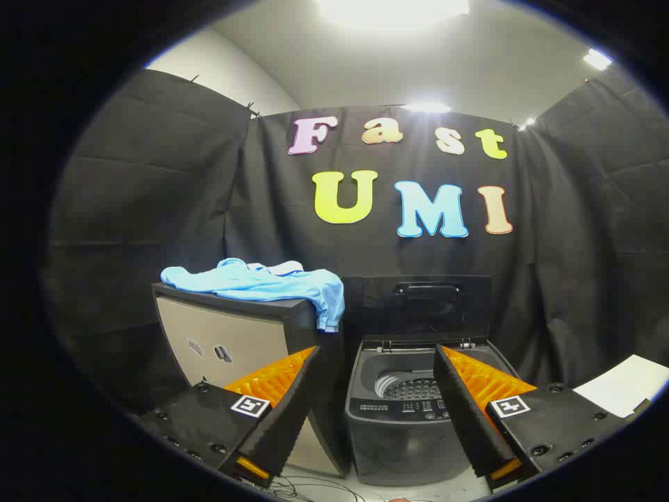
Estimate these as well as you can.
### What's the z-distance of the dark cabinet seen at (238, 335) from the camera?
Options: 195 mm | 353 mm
353 mm

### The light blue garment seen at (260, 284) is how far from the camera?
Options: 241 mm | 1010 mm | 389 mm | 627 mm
389 mm

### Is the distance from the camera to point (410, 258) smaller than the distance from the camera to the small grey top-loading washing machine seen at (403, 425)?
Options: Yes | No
No

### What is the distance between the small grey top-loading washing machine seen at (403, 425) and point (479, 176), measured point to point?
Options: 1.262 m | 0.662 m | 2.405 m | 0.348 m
1.262 m

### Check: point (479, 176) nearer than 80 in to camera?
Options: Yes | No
Yes

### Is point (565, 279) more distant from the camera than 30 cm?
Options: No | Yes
Yes

